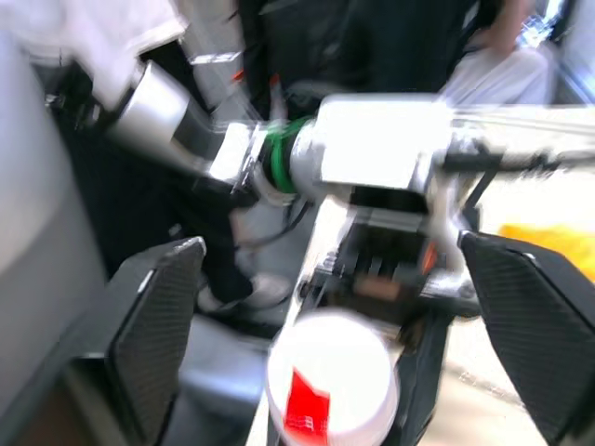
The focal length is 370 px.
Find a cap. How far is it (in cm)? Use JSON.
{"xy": [332, 386], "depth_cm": 10.3}
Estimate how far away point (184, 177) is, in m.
0.331
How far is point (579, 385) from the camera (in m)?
0.062
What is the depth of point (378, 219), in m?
0.157
